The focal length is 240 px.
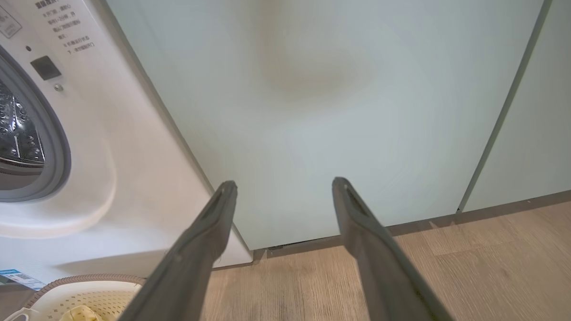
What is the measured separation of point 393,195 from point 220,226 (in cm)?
37.5

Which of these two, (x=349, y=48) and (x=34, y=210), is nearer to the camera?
(x=349, y=48)

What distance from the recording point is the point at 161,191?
1.142ft

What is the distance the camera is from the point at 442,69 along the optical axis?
25.7 cm

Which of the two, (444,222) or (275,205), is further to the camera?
(444,222)

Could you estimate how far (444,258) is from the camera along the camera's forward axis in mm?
478

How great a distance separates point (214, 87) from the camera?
0.825 ft

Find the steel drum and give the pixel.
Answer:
[9,123]

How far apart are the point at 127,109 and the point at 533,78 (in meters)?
0.488

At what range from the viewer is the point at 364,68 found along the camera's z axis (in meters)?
0.250

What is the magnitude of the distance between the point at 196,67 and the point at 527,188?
1.941ft

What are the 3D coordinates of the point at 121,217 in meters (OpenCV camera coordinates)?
(-0.272, 0.095, 0.385)

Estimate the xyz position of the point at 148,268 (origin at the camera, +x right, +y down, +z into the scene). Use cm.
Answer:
(-29.6, 23.4, 50.4)

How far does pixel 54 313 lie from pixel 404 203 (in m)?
0.710

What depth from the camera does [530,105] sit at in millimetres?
297

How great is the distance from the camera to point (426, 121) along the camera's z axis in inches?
11.93

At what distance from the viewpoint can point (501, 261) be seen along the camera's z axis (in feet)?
1.472

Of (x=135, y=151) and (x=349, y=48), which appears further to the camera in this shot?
(x=135, y=151)
